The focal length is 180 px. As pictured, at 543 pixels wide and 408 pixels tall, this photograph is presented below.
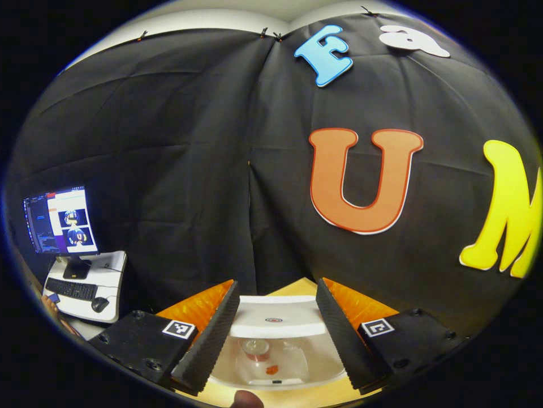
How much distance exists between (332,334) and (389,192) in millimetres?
362

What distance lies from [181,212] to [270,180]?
1.202ft

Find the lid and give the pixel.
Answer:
(272, 321)

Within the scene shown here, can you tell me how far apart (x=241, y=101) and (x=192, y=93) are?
0.662 feet

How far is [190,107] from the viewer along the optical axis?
1.764ft

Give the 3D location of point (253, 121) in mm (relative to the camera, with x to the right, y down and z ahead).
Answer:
(-74, -359, 628)

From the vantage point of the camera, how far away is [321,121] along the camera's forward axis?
0.458 meters

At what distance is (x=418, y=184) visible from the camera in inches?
11.13

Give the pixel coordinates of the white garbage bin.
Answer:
(283, 378)

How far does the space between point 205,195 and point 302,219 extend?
0.371 m

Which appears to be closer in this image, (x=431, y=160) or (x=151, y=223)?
(x=431, y=160)

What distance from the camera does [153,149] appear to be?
1.764ft

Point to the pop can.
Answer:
(255, 347)

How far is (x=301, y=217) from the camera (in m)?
0.549

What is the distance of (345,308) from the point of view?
3.61 inches

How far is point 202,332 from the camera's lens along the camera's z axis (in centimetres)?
6.7

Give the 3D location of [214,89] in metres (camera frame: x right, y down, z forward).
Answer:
(-0.226, -0.499, 0.543)

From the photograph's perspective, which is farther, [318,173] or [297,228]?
[297,228]

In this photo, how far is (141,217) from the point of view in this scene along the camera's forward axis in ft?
1.929

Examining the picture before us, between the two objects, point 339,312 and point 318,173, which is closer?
point 339,312
